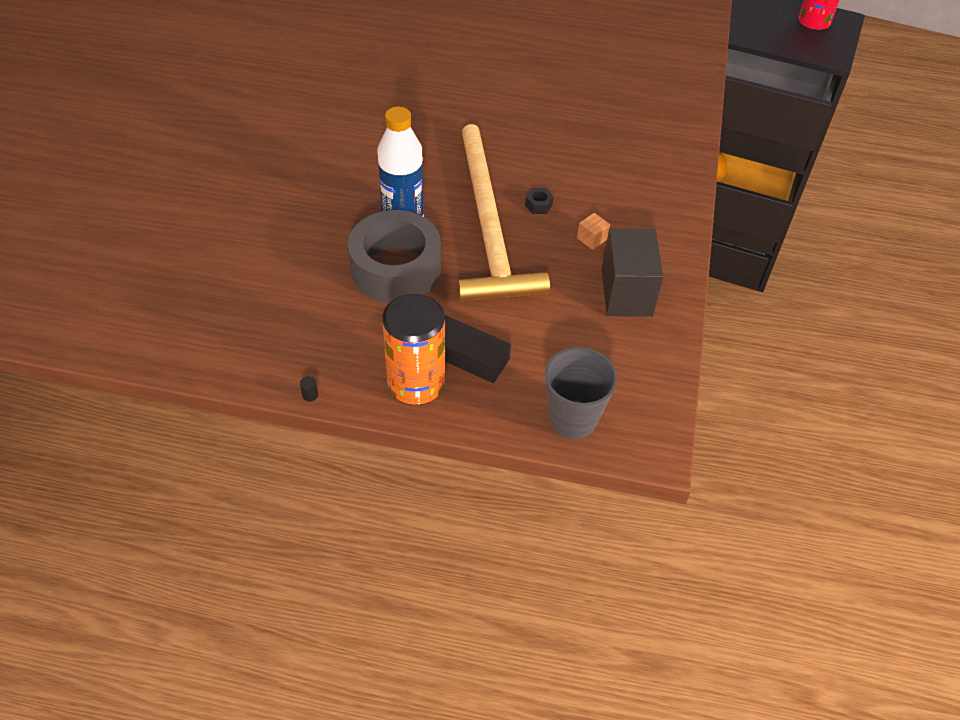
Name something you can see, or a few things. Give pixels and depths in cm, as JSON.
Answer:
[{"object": "nut", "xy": [537, 197], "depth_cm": 129.3}, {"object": "bottle", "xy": [400, 164], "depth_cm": 115.7}]

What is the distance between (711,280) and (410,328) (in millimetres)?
1522

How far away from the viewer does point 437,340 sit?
101.1cm

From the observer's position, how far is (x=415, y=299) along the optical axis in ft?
3.358

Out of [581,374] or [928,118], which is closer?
[581,374]

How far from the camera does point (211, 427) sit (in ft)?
6.785

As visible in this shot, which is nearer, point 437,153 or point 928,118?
point 437,153

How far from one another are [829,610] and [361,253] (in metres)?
1.233

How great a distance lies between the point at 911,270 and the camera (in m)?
2.410

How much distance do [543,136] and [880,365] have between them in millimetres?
1233

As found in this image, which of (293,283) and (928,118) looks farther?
(928,118)

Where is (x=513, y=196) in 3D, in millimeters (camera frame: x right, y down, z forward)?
(45, -221, 1301)

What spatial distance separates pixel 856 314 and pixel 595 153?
1225mm

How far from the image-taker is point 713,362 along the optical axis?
87.21 inches

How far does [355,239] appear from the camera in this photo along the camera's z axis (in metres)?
1.177

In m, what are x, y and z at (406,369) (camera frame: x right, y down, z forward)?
(-0.079, 0.010, 1.033)

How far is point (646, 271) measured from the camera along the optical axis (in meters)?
1.124

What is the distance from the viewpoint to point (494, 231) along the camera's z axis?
4.016ft
